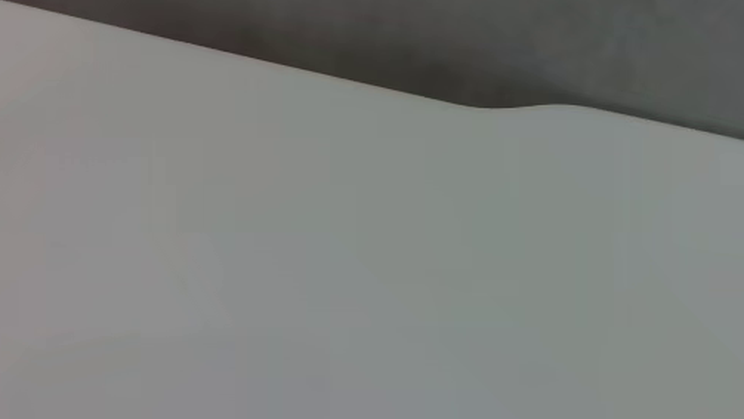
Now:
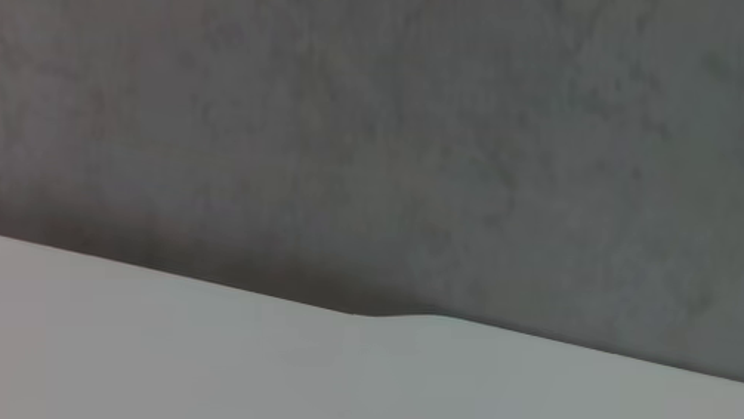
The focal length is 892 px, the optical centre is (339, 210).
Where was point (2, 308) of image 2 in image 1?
[94, 108]
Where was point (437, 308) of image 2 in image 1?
[566, 96]
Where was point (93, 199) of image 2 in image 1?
out of view
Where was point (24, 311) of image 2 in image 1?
[117, 111]
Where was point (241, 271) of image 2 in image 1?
[345, 55]
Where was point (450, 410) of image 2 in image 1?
[580, 222]
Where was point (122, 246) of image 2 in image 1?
[214, 27]
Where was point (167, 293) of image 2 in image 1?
[266, 86]
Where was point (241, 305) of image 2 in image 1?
[346, 99]
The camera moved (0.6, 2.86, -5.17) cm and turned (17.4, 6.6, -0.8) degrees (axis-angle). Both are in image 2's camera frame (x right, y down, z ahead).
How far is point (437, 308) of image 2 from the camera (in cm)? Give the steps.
In image 1: (566, 96)
Lens distortion: small
Corrected for the turn = (566, 96) rotated by (-17.4, -6.6, 0.8) degrees = (460, 371)
Disparity in y = 371 − 308 = 63 px
Pixels from centre = 371 − 210 = 161 px
Depth = (focal length × move down − pixels from centre × move ahead) ÷ disparity = (892 × 2.86 − 161 × (-5.17)) ÷ 63 = (2551.12 − (-832.37)) ÷ 63 = 3383.49 ÷ 63 = 53.7 cm
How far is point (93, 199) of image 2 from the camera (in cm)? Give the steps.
In image 1: out of view, so can't triangulate
Depth ≈ 55.8 cm
